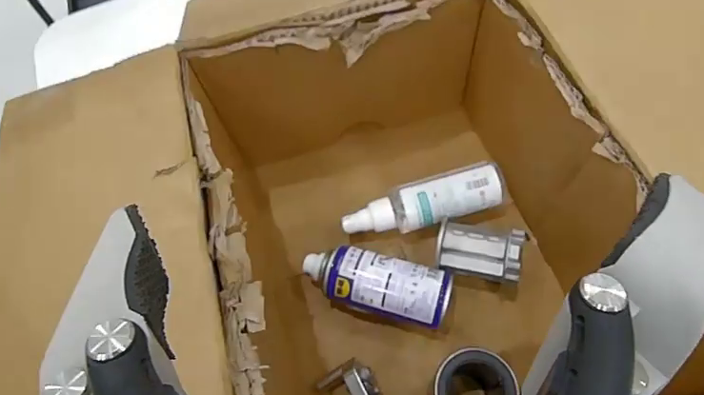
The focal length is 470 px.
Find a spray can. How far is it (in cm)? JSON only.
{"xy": [364, 280], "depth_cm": 34.1}
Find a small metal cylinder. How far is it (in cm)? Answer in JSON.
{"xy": [478, 251], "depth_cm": 35.6}
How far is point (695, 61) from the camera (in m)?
0.28
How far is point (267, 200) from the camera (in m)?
0.42
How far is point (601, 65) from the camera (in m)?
0.28
